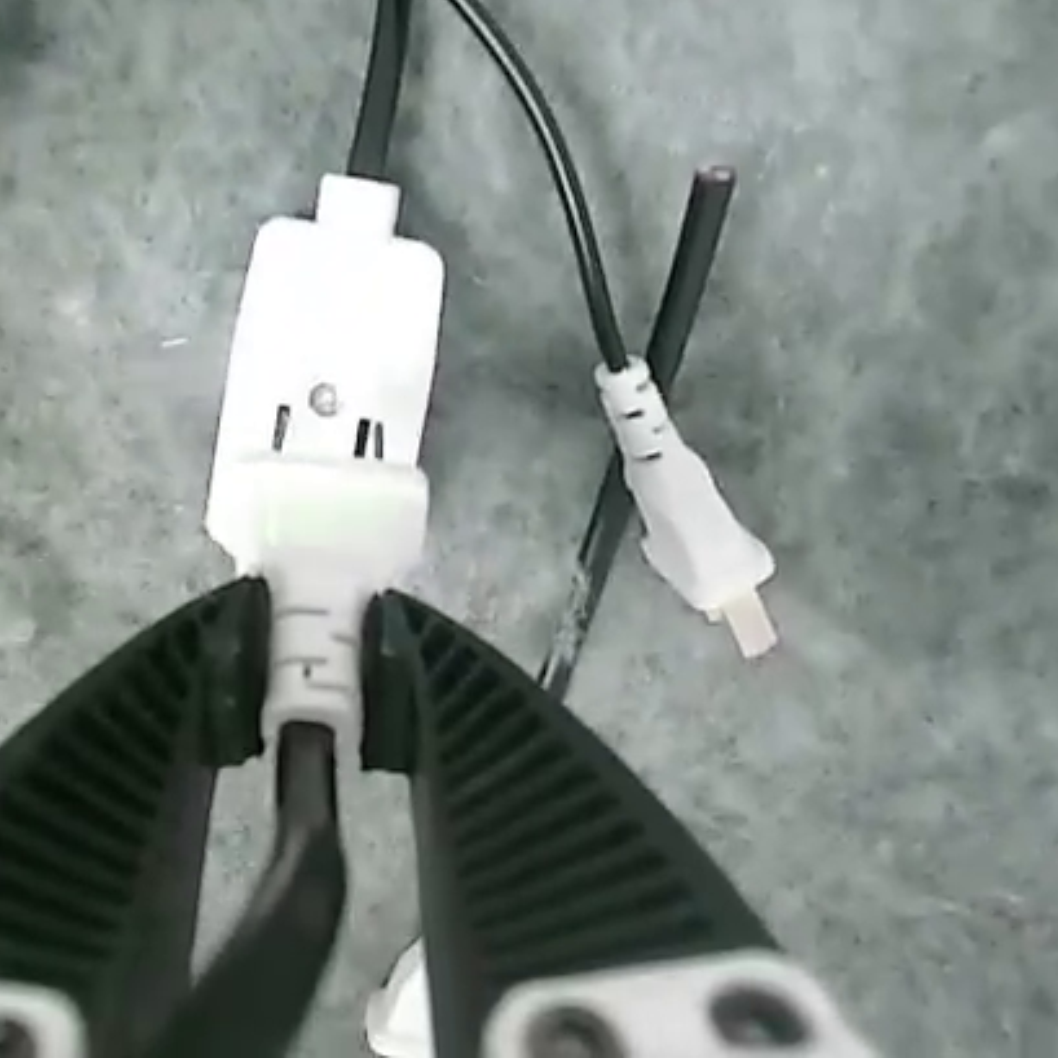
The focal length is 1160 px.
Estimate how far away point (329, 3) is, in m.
0.176
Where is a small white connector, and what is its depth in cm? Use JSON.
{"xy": [697, 541], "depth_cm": 17.7}
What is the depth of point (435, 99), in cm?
18.0
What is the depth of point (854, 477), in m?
0.195
